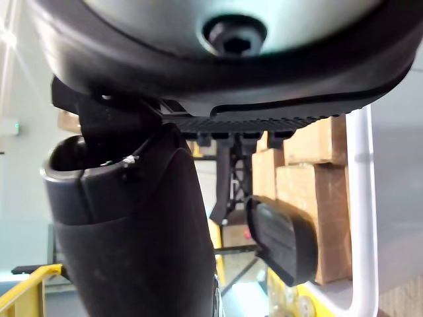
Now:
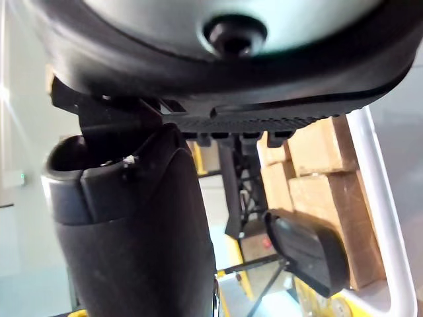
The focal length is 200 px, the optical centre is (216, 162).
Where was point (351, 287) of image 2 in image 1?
[316, 281]
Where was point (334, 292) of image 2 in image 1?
[297, 283]
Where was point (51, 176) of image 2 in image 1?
on the gripper
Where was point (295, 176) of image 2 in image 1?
[283, 164]
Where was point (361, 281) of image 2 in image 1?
[328, 276]
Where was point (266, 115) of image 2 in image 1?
on the gripper
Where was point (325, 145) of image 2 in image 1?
[319, 134]
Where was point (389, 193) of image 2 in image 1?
[373, 192]
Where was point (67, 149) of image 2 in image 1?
on the gripper
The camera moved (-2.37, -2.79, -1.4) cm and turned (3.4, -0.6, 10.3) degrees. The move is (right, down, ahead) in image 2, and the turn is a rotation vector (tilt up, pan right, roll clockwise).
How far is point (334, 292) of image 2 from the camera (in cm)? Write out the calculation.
Same point in image 1: (297, 283)
Lens distortion: small
With the camera's turn undone = (297, 283) rotated by (-3.4, 0.6, -10.3) degrees = (325, 283)
Shift in x = 325 - 334 = -9 px, too small to triangulate
Estimated depth ≈ 37.4 cm
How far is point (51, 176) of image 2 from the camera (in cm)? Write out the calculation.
Same point in image 1: it moves with the camera, so can't triangulate
Estimated depth ≈ 4.8 cm
